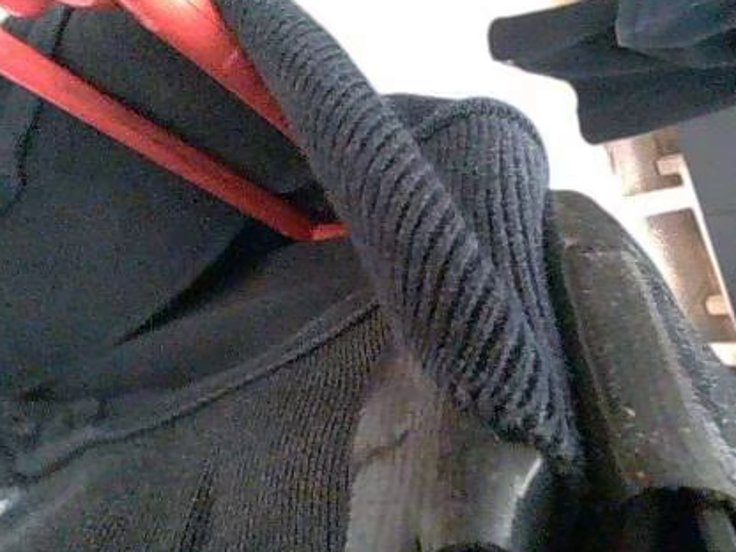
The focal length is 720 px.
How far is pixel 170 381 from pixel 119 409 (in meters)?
0.011

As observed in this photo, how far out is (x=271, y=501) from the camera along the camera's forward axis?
0.091 m

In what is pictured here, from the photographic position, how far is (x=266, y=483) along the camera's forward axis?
9.3cm

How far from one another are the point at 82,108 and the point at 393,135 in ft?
0.207

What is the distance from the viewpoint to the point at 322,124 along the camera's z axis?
69 mm

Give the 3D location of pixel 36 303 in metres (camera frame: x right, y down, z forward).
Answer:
(-0.067, 0.005, 0.148)

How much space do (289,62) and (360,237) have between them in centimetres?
2.4

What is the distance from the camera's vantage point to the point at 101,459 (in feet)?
0.413

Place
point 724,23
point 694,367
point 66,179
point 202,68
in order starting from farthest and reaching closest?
point 724,23 > point 66,179 > point 202,68 > point 694,367

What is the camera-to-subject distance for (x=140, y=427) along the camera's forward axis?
0.411 feet

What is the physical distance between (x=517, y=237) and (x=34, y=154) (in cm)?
10.5

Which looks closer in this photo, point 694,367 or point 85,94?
point 694,367

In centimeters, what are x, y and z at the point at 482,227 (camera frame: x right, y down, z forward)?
(1.1, -0.5, 6.6)

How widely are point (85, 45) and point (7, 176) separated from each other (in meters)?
0.049

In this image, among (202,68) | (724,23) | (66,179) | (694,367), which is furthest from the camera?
(724,23)

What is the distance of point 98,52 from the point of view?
0.102 m

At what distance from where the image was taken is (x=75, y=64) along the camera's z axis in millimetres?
105

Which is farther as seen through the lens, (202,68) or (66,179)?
(66,179)

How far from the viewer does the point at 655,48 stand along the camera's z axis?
2.765 feet

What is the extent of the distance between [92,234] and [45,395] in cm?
4.0

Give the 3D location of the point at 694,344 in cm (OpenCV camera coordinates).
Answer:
(3.0, 0.6, 6.6)

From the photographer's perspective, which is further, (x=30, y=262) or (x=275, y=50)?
(x=30, y=262)

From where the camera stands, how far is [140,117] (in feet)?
0.363
